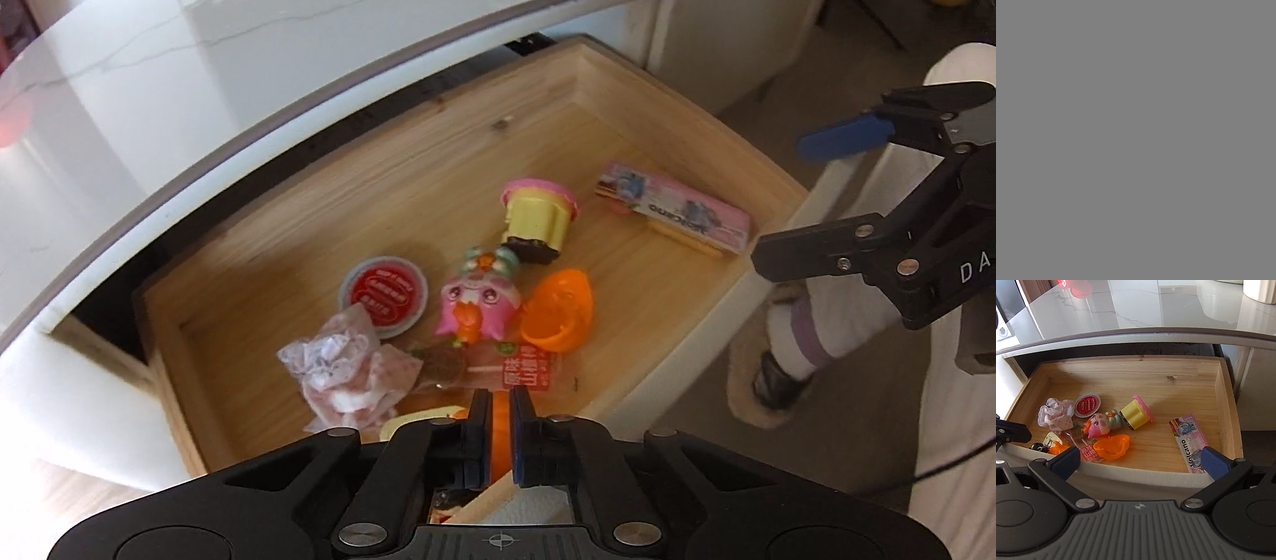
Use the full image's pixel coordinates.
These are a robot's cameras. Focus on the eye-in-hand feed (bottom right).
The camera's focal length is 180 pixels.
I'm wondering whether the orange plastic shell at column 1112, row 445 is less wide than 41 millimetres. Answer yes or no. No.
Which is the far one, the orange plastic shell at column 1112, row 445 or the red lid at column 1087, row 406? The red lid.
